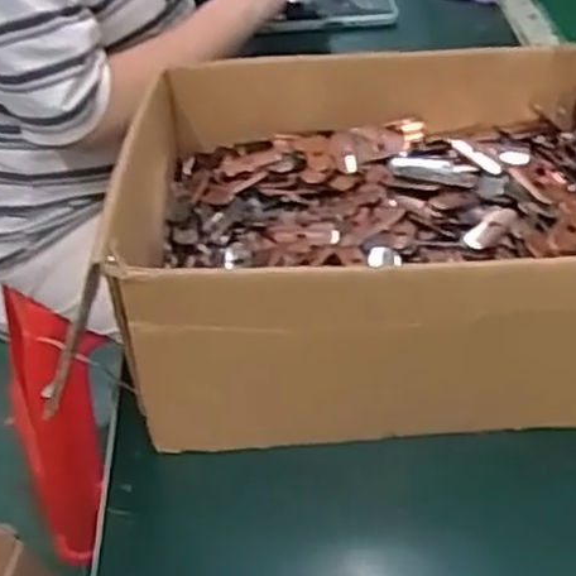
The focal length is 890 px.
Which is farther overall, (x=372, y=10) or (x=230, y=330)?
(x=372, y=10)

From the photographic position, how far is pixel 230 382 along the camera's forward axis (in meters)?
0.527

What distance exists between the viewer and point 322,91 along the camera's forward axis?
718 millimetres

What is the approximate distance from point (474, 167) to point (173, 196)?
231 millimetres

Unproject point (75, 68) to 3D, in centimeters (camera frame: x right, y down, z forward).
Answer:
(-18.9, -19.4, 79.8)

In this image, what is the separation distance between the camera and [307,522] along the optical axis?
522 millimetres

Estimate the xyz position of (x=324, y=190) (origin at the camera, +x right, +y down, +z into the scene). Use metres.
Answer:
(0.028, -0.075, 0.687)

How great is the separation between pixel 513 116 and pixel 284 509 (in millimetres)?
374

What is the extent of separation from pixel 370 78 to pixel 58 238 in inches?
17.26

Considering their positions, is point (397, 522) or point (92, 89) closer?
point (397, 522)

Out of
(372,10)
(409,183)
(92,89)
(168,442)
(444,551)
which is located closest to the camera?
(444,551)

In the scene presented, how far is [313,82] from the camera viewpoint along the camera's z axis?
714 mm

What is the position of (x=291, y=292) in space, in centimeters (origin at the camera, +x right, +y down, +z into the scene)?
(0.2, 0.3, 48.7)

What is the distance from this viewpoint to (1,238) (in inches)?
39.75

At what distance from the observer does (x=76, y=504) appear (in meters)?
1.261

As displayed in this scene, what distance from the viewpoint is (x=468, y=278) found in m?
0.477

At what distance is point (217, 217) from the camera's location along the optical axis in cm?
67.0

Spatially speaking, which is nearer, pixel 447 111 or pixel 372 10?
pixel 447 111

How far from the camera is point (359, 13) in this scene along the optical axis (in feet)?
3.323

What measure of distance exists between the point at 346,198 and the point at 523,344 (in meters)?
0.221

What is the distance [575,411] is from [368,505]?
142 mm

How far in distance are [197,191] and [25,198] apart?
365 mm

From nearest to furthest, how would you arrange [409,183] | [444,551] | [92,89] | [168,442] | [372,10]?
[444,551] → [168,442] → [409,183] → [92,89] → [372,10]
